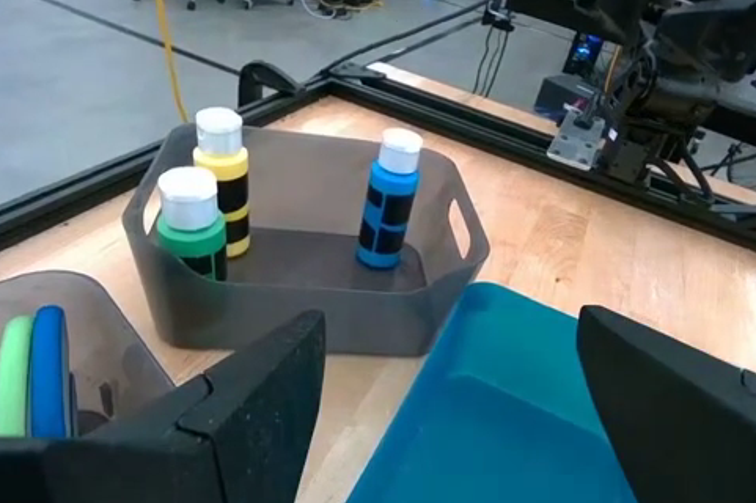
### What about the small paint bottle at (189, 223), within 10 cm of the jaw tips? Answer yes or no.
no

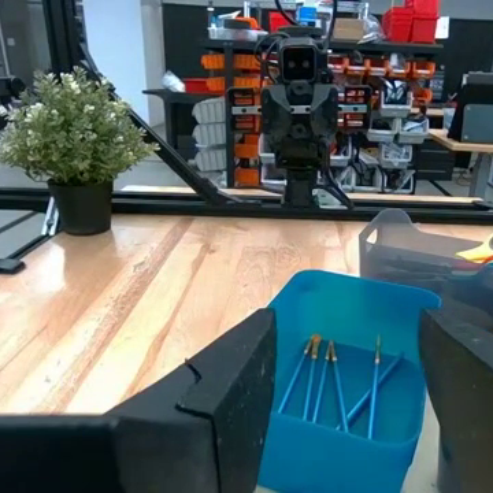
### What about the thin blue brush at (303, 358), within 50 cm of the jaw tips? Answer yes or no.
yes

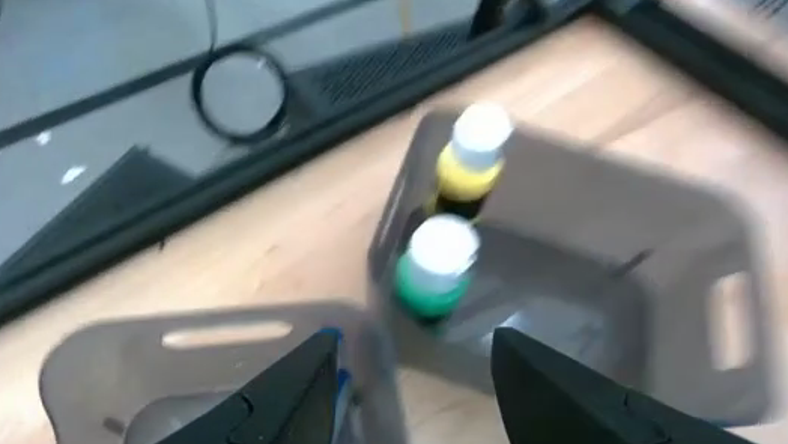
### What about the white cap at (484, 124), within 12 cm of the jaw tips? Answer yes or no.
no

